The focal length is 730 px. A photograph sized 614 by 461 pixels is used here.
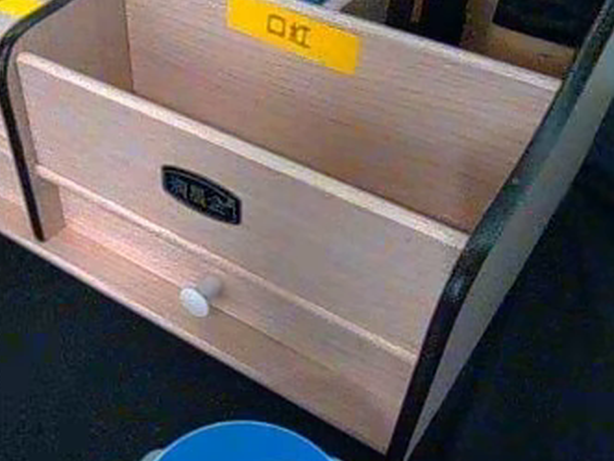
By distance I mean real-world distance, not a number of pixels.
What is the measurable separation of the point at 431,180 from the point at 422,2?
5.6 centimetres

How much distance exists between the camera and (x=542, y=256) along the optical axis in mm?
310

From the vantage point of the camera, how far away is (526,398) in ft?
0.847

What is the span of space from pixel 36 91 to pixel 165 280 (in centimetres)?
8.5

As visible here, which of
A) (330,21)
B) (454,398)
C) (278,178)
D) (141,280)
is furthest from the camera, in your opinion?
(141,280)

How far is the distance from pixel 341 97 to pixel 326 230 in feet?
0.204

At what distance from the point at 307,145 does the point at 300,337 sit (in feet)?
0.231

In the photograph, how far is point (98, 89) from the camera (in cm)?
22.6

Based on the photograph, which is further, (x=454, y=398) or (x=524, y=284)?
(x=524, y=284)

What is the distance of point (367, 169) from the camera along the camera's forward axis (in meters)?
0.263

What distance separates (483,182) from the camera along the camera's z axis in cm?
24.1

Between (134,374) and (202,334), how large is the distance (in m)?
0.029

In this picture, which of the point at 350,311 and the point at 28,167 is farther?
the point at 28,167

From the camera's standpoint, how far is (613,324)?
28.6 centimetres

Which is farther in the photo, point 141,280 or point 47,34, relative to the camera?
point 141,280

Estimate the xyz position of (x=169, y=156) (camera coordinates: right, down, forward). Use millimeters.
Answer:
(-43, -23, 224)

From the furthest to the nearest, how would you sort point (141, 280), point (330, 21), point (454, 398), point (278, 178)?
point (141, 280), point (454, 398), point (330, 21), point (278, 178)

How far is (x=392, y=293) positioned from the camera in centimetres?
20.6

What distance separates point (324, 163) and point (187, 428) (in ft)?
0.349

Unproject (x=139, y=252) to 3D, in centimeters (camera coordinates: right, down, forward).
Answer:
(-6.4, 0.8, 27.5)

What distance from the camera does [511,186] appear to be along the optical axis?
18.9 centimetres

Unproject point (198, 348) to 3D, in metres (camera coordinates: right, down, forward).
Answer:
(-0.040, 0.044, 0.265)

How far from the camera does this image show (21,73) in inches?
9.39
